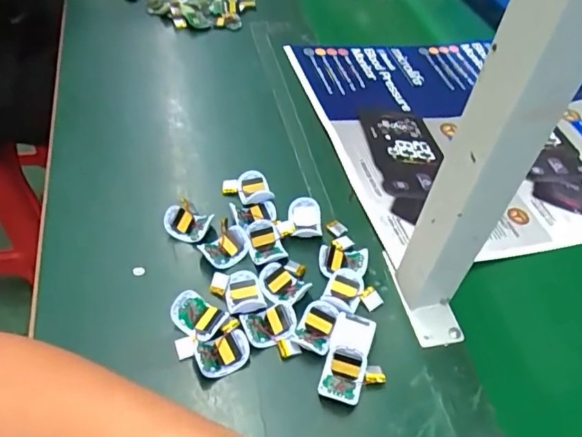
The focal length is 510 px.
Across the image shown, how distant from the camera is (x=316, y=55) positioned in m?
0.678

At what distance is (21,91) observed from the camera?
84.7 centimetres

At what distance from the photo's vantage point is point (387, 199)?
51.7 cm

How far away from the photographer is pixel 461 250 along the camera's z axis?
0.371 metres

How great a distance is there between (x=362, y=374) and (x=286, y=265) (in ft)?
0.374

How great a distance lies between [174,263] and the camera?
0.463 metres

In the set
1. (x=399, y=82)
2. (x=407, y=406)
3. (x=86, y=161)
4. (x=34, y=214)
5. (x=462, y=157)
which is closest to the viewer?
(x=462, y=157)

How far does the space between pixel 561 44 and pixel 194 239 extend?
1.079 ft

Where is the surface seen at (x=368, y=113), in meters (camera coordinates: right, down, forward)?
(0.092, -0.125, 0.610)

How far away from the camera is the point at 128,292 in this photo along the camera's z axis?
0.454m

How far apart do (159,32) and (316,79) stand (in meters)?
0.251

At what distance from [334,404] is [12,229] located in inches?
38.24

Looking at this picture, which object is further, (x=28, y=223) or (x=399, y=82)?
(x=28, y=223)

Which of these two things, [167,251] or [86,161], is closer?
[167,251]

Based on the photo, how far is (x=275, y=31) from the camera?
2.361 feet

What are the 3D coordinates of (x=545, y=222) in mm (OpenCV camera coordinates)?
(267, 4, 531)

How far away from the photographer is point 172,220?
1.551ft

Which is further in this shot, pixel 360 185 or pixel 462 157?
pixel 360 185

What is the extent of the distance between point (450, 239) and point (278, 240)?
16.3 centimetres

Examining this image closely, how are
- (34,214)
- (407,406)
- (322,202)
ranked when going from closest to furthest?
(407,406)
(322,202)
(34,214)

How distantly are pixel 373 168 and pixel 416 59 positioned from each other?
255mm

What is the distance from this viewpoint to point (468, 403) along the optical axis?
1.268ft

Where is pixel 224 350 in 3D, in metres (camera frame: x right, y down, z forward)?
(-0.051, 0.101, 0.395)
